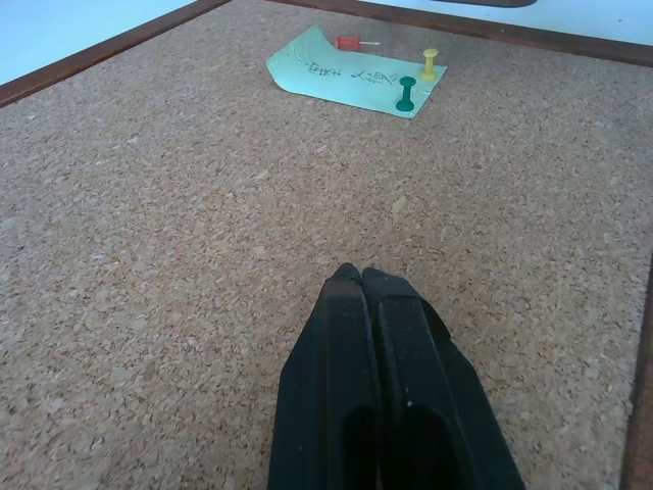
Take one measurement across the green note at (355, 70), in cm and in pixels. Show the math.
Actual size ≈ 8.1 cm
Edges: (274, 54), (435, 87)
Size in pixels = sqrt((435 - 274)^2 + (87 - 54)^2) = 164 px
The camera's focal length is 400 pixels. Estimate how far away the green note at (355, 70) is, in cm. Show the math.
Depth = focal length * actual size / size in pixels = 400 * 8.1 / 164 = 19.8 cm
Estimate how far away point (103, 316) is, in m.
0.105
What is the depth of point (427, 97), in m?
0.174
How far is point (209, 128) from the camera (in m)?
0.164
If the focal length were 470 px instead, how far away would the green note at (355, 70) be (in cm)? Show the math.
Depth = focal length * actual size / size in pixels = 470 * 8.1 / 164 = 23.2 cm
